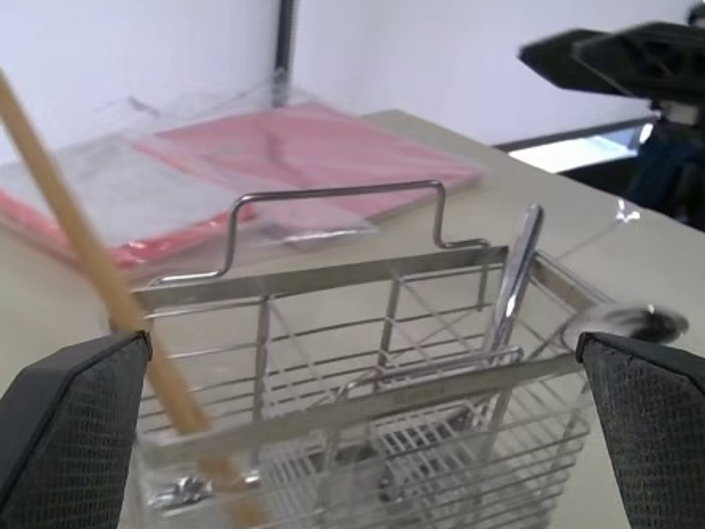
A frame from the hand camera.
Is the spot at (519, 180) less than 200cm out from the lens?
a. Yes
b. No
a. Yes
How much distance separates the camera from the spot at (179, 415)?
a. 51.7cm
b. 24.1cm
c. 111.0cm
b. 24.1cm
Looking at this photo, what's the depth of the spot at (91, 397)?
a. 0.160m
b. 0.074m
b. 0.074m
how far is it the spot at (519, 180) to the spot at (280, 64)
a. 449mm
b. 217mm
a. 449mm
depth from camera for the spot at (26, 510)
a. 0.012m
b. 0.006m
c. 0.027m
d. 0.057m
d. 0.057m
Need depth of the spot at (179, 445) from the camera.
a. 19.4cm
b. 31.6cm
a. 19.4cm
